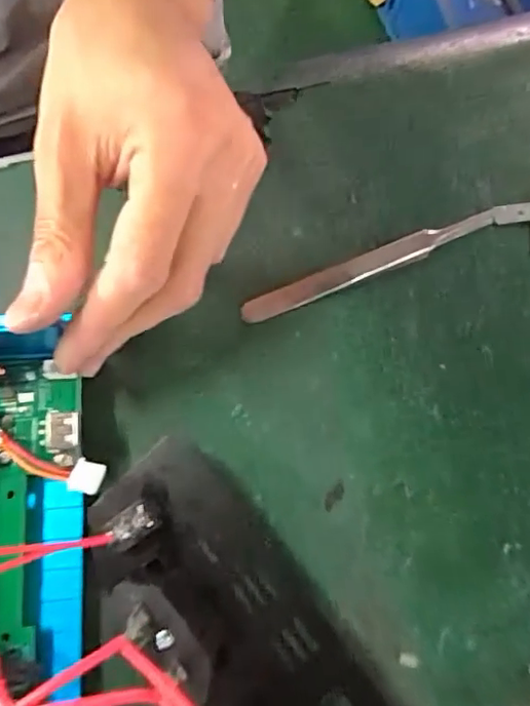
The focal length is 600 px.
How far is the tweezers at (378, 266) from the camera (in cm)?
25.2
